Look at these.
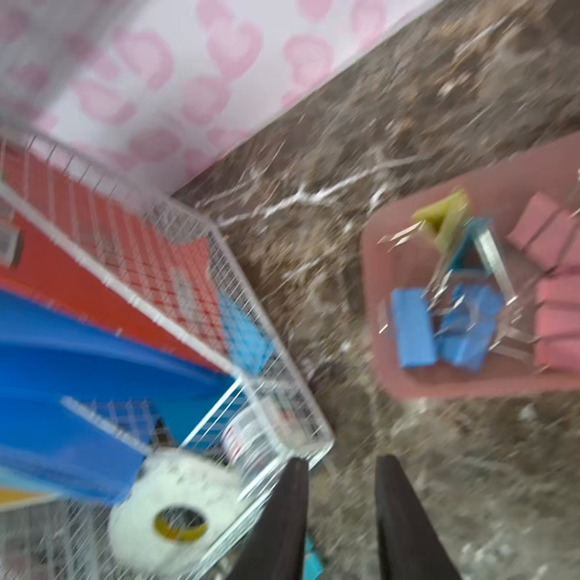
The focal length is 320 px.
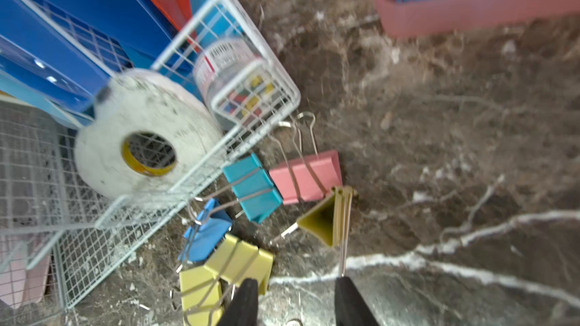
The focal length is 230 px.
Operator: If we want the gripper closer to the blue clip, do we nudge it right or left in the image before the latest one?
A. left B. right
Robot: B
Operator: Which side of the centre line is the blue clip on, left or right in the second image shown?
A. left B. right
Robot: A
